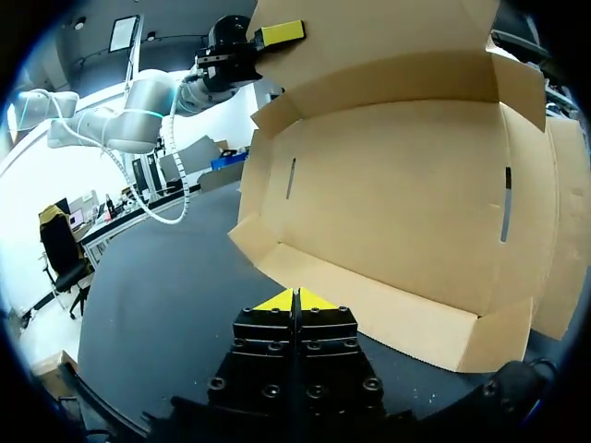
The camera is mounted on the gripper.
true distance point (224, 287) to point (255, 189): 13.5 centimeters.
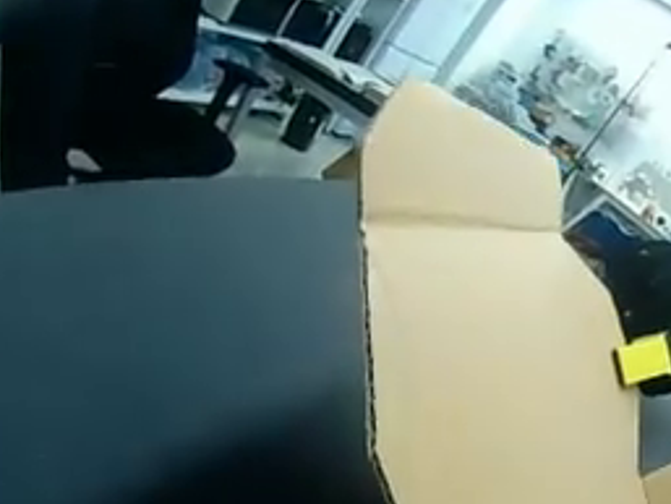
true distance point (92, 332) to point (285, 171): 275.1 centimeters.
